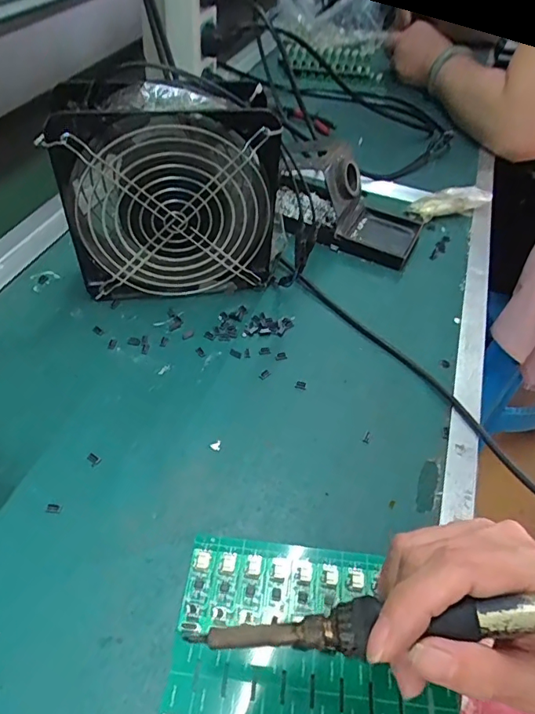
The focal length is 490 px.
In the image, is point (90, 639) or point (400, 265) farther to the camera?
point (400, 265)

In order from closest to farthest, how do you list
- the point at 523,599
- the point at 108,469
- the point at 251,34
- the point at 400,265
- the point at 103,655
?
the point at 523,599, the point at 103,655, the point at 108,469, the point at 400,265, the point at 251,34

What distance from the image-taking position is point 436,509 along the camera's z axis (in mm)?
301

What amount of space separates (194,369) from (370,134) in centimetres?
44.5

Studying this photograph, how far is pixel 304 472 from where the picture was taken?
0.312 m

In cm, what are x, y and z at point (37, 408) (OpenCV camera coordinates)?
(-15.6, 3.5, 32.9)

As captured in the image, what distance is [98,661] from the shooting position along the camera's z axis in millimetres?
236

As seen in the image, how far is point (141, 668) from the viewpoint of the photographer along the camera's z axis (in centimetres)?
23.6

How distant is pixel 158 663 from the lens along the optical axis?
0.780 ft

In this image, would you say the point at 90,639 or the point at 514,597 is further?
the point at 90,639

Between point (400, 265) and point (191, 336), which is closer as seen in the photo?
point (191, 336)

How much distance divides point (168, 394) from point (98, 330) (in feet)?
0.276

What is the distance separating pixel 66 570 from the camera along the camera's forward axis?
0.856 feet

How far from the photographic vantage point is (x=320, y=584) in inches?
10.38

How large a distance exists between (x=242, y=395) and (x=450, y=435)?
14.7cm

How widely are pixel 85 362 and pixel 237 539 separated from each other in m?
0.175

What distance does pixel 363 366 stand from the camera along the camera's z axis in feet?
1.224

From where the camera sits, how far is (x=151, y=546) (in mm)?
275

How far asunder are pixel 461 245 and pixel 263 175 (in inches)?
9.40

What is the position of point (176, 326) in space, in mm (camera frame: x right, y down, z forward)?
(-72, -25, 388)

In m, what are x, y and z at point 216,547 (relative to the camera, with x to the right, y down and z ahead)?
(-0.029, 0.108, 0.275)

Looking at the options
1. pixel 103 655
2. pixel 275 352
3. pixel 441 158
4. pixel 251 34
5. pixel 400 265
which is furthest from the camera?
pixel 251 34

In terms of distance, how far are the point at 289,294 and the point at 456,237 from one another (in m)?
0.197
